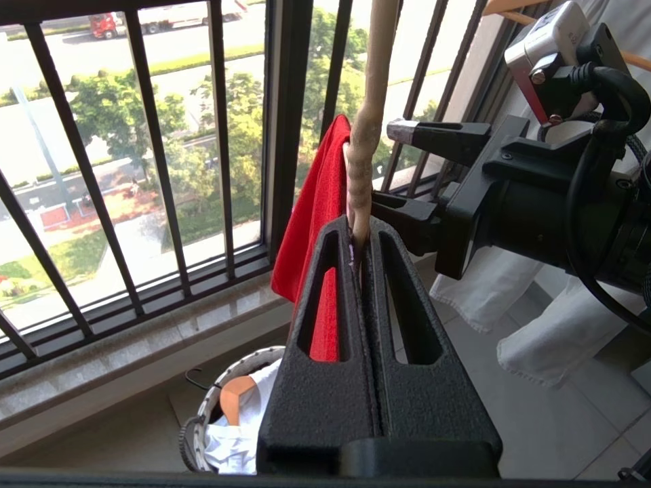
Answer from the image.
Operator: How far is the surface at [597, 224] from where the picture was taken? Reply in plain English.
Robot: The camera is 0.212m from the surface at [597, 224].
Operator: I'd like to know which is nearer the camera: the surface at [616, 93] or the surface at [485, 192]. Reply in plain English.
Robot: The surface at [616, 93] is in front.
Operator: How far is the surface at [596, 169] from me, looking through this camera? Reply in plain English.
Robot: Depth: 0.203m.
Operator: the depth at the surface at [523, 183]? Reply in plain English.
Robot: 0.224m.
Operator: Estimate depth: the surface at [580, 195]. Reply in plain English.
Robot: Approximately 0.206m.
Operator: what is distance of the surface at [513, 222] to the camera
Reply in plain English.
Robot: That's 0.232m.
